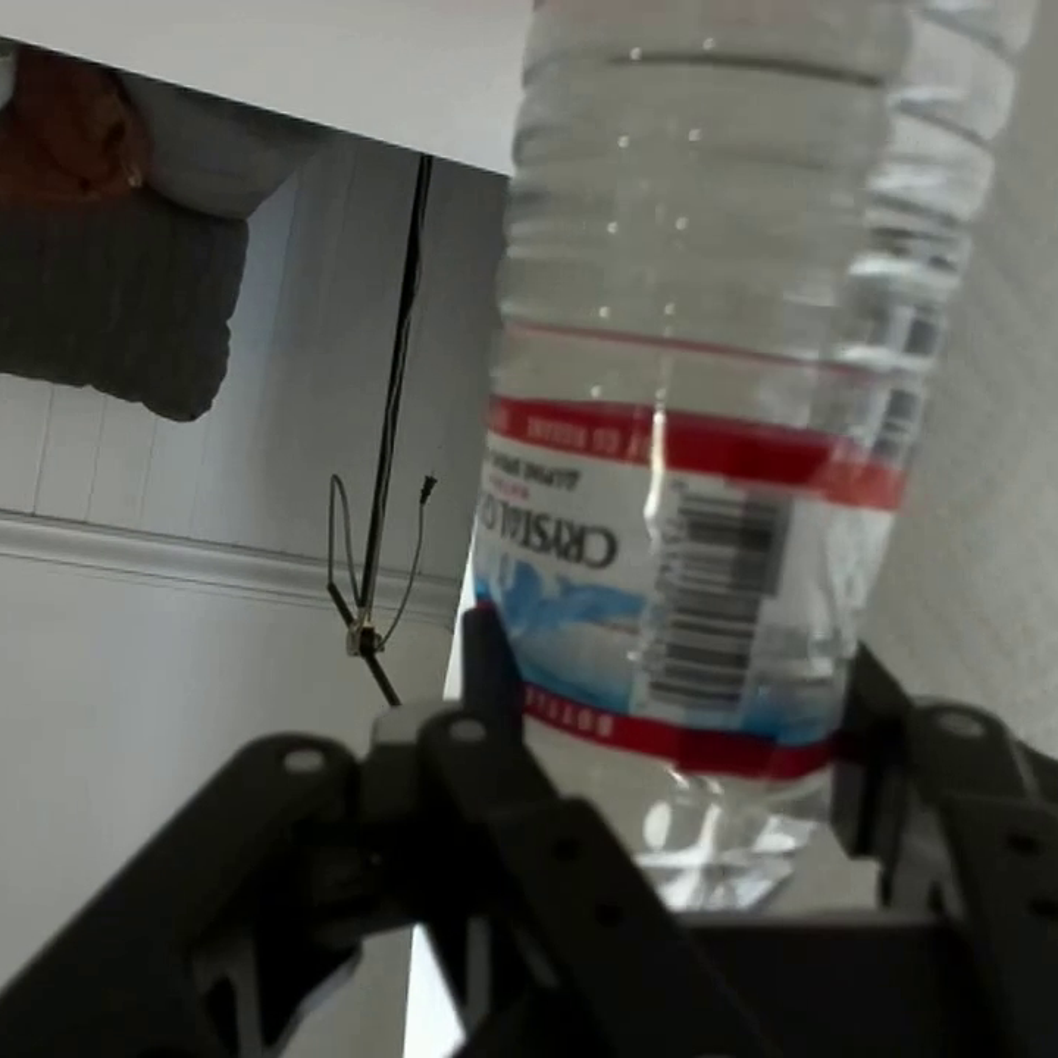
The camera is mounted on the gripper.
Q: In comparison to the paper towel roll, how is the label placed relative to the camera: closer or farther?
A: closer
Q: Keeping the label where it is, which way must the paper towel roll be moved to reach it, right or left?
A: left
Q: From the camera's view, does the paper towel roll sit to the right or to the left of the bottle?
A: right
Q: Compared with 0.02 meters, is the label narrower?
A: no
